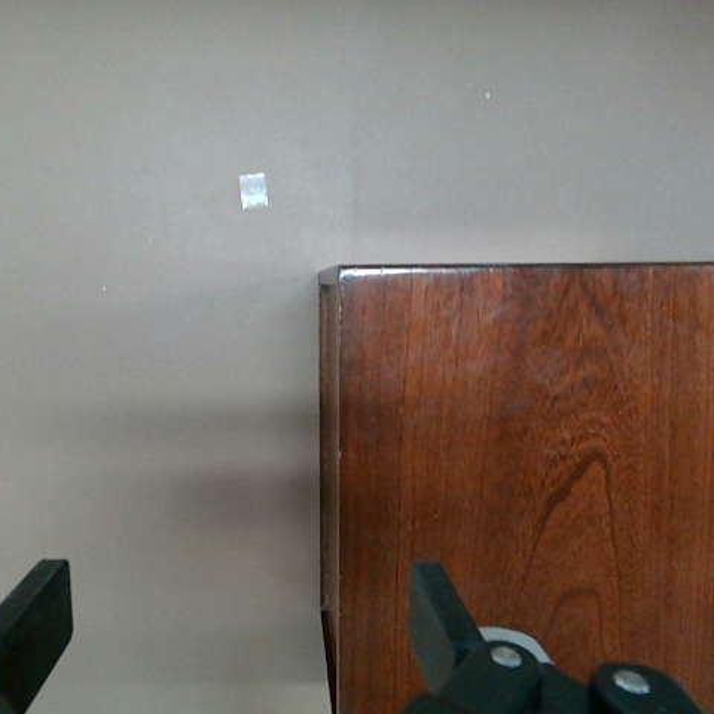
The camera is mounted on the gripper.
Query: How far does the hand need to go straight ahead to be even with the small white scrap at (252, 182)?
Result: I'd say 385 millimeters.
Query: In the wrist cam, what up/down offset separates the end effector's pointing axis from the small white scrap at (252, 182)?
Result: Go 196 millimeters up.
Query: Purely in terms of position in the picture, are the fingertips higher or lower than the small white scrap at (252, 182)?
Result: The fingertips are lower in the picture.
